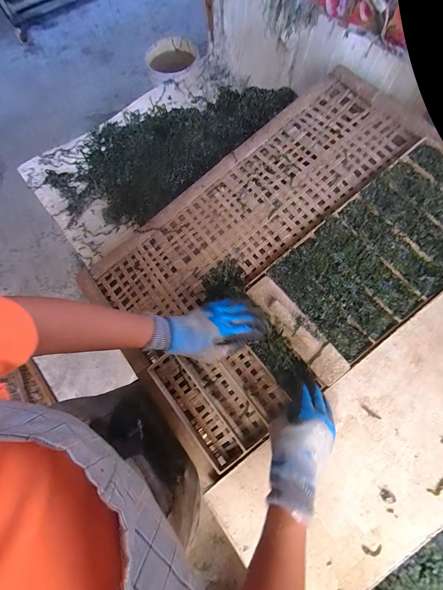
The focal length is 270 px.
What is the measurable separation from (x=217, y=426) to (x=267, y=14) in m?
1.098

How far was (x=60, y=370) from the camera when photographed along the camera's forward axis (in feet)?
4.101

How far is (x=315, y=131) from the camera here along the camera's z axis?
0.604 meters

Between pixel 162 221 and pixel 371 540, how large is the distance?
68.0cm

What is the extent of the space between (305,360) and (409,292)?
0.733 ft

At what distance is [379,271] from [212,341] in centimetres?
33.5

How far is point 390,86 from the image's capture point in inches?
24.49

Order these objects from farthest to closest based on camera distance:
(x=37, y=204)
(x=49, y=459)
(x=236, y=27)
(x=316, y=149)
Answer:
(x=37, y=204) → (x=236, y=27) → (x=316, y=149) → (x=49, y=459)

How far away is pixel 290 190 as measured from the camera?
1.872 feet

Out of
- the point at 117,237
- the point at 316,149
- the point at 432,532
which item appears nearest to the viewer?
the point at 432,532

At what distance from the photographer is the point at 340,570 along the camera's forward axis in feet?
1.309

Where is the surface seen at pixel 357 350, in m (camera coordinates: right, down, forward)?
(0.242, 0.099, 0.471)

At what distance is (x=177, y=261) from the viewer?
57.9 centimetres

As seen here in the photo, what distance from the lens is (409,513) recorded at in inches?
15.68

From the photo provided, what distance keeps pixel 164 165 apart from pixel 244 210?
0.299 metres

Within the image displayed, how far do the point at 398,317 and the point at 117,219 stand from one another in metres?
0.706

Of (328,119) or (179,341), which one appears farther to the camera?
(328,119)

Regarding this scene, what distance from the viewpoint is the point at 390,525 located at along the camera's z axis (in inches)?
15.70

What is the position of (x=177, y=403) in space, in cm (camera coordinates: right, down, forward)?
(-8.8, 21.6, 52.8)

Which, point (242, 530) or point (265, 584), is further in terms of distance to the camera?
point (242, 530)

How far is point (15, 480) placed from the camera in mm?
177

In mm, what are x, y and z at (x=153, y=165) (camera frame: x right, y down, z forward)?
(-191, -363, 745)
